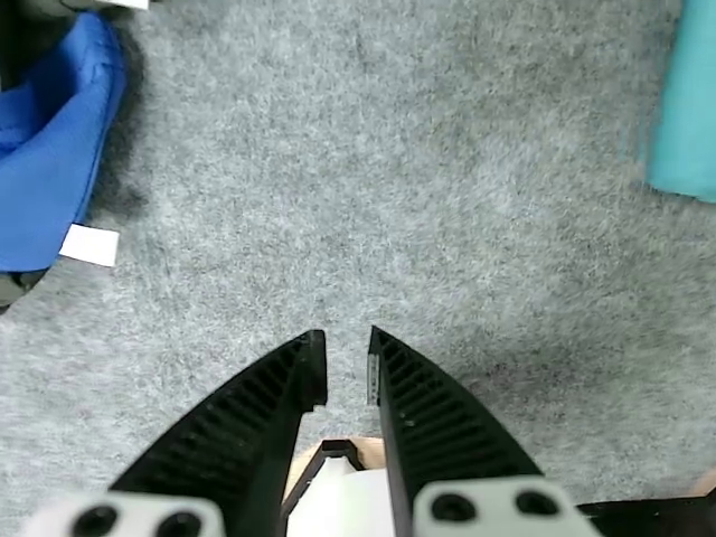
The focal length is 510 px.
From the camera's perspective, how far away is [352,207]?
19.8 cm

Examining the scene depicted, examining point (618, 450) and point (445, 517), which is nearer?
point (445, 517)

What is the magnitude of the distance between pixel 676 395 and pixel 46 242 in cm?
26.8

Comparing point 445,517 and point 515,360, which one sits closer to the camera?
point 445,517

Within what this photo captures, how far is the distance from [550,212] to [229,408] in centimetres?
14.8

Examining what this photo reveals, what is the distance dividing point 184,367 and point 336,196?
10.7 centimetres

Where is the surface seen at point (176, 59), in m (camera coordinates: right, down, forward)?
(-0.058, -0.070, 0.176)

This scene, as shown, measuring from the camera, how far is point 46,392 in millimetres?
240

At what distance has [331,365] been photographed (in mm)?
228

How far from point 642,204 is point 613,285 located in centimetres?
3.5

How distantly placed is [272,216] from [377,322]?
2.53 inches

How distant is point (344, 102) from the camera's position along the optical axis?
0.18 m

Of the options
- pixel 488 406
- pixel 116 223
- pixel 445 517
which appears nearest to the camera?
pixel 445 517

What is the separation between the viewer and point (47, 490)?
0.27m

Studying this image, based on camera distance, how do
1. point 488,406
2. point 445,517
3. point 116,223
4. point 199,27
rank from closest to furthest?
point 445,517 → point 199,27 → point 116,223 → point 488,406

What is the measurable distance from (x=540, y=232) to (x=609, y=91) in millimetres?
55

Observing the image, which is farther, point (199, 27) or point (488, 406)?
point (488, 406)

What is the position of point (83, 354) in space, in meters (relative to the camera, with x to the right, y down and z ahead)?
(-0.118, 0.041, 0.229)

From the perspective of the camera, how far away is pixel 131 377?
0.23 m

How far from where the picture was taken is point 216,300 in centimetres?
21.6

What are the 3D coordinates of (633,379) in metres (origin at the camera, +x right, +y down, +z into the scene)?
(0.128, 0.052, 0.227)

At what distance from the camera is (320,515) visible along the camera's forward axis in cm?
22.8

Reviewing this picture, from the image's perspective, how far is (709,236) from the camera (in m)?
0.20
